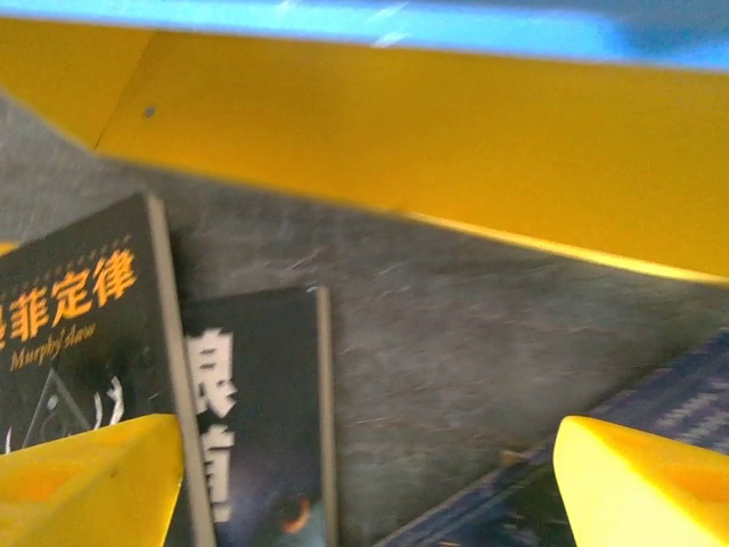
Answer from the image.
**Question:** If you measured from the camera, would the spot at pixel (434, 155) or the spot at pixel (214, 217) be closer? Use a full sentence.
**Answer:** Between the spot at pixel (434, 155) and the spot at pixel (214, 217), the lens is nearest to the spot at pixel (434, 155).

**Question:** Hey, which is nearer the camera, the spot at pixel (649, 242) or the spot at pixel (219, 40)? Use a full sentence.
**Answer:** Between the spot at pixel (649, 242) and the spot at pixel (219, 40), the one closer to the camera is the spot at pixel (649, 242).

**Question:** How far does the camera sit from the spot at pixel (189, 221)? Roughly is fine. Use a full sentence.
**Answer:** The spot at pixel (189, 221) is at a depth of 28 centimeters.

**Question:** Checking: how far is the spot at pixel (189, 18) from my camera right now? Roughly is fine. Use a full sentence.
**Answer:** In this image, the depth of the spot at pixel (189, 18) is roughly 14 centimeters.

